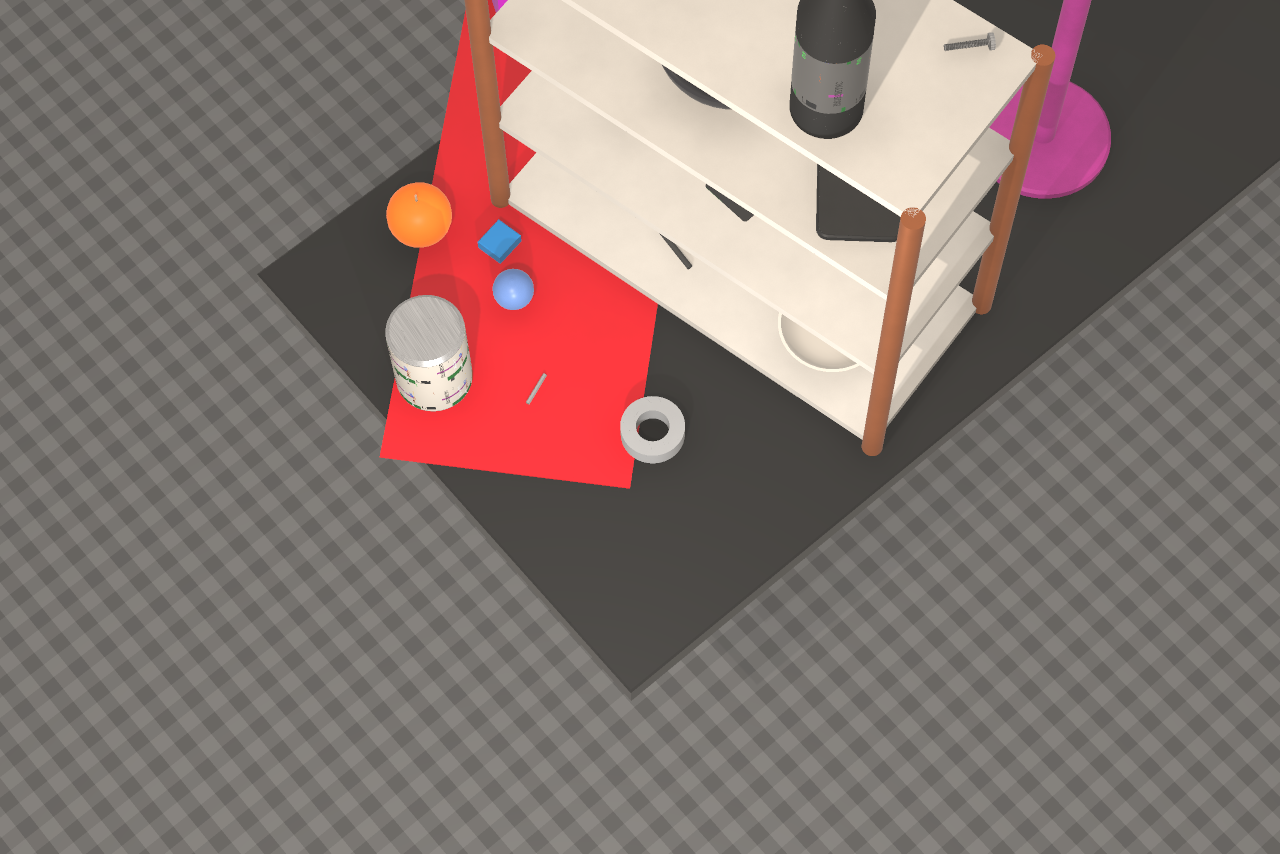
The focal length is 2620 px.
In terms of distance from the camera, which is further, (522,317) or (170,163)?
(170,163)

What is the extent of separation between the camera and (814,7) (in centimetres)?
195.7

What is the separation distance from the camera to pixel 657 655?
7.927 feet

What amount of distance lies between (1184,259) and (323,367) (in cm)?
117.1

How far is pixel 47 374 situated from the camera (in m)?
3.50

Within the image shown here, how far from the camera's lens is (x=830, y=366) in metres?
2.50

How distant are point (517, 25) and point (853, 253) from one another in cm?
36.9

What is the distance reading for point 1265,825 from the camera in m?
3.24

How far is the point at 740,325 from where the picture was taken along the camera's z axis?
2.54 m

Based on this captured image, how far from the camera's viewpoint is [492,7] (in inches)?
106.02

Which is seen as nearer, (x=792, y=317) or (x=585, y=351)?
(x=792, y=317)

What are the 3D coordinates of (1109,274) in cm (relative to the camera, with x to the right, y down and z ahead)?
(46.0, -14.9, 256.6)

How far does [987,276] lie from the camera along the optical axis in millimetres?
2474

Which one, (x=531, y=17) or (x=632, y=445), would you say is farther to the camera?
(x=632, y=445)

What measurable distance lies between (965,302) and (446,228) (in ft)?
1.67

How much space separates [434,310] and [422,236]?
0.14m

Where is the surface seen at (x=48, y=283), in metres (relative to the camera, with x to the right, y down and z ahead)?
(-0.802, -0.195, 3.554)
